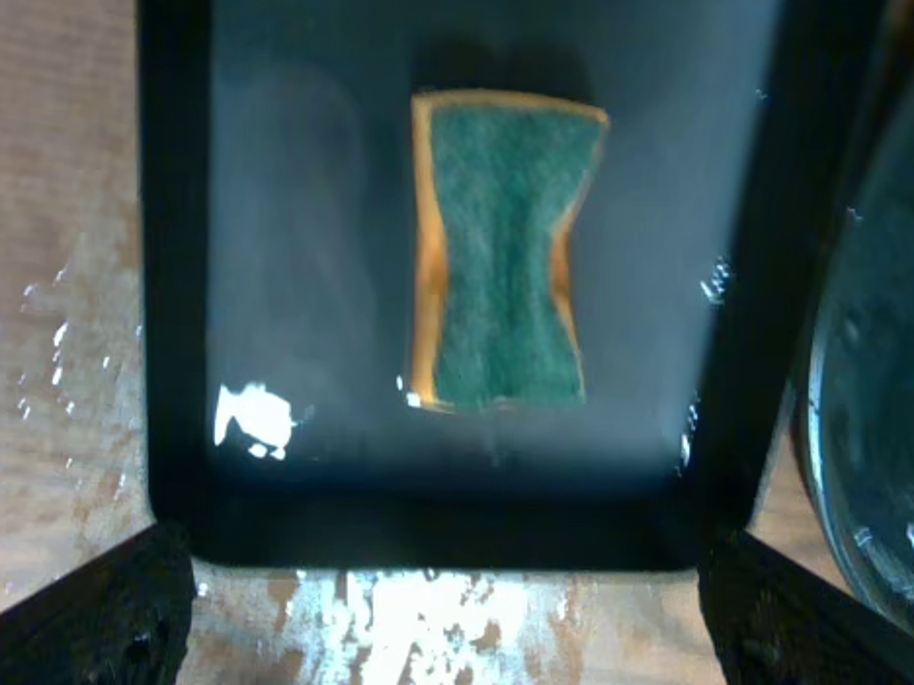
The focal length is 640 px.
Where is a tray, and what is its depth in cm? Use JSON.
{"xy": [592, 486], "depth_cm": 23.9}
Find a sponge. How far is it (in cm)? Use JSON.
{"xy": [506, 145], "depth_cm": 17.0}
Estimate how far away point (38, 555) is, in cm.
22.0
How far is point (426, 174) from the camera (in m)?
0.175
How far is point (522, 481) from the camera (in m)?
0.235
